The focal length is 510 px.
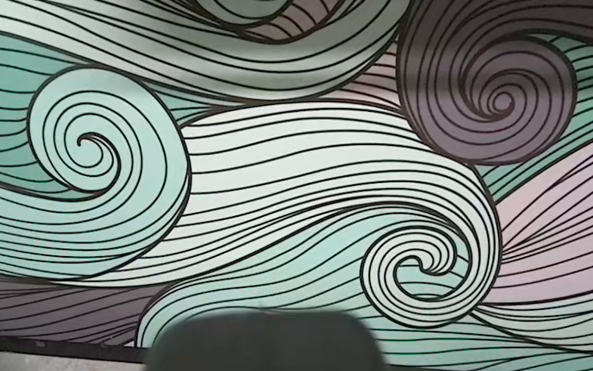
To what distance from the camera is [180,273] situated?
47.3 cm

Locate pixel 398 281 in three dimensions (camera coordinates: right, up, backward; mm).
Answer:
(90, -82, -460)

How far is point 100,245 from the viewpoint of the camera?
0.47m

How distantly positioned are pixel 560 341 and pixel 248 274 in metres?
0.29

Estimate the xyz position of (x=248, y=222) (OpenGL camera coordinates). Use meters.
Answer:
(-0.043, -0.032, -0.447)

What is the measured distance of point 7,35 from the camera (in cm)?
39.5

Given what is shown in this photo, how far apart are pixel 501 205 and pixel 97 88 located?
338 millimetres

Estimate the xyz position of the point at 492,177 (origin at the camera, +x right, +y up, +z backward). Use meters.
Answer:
(0.152, 0.003, -0.417)

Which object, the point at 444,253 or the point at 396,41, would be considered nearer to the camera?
the point at 396,41

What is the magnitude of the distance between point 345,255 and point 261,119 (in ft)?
0.45

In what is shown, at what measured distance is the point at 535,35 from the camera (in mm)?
370

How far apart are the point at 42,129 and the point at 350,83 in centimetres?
26.1

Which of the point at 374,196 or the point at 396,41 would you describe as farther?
the point at 374,196

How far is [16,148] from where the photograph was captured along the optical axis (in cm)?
43.4

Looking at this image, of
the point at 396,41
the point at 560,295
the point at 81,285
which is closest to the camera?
the point at 396,41

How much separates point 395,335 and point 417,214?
0.12 m

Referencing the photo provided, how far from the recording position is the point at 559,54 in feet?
1.23

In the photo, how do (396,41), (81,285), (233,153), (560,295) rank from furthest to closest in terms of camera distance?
(81,285)
(560,295)
(233,153)
(396,41)

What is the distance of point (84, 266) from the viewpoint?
47.7 centimetres

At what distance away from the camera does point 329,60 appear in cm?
38.6

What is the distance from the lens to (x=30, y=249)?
1.554 ft

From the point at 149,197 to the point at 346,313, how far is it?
0.680 ft
